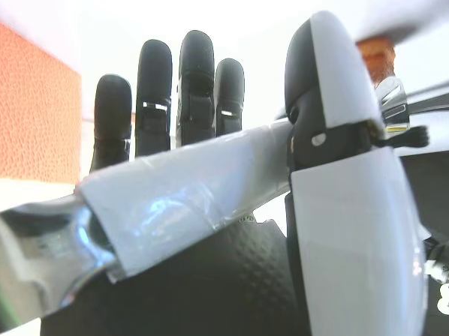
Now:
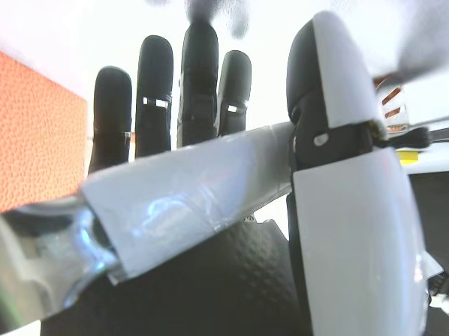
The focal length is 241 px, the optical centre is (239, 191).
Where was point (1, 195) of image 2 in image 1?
[2, 159]
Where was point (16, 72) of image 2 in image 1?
[11, 41]
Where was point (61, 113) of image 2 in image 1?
[56, 85]
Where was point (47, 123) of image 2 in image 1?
[43, 94]
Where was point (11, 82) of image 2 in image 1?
[7, 51]
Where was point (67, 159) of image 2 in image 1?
[63, 130]
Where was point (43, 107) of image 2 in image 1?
[39, 78]
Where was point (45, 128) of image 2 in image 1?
[41, 98]
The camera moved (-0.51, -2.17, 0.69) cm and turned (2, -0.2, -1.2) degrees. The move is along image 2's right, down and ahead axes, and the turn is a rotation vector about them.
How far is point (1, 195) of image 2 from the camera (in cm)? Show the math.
In image 1: (2, 159)
Lens distortion: too large to triangulate
Depth: about 14.3 cm
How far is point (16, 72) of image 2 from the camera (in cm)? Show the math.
In image 1: (11, 41)
Lens distortion: too large to triangulate
Depth: about 15.0 cm
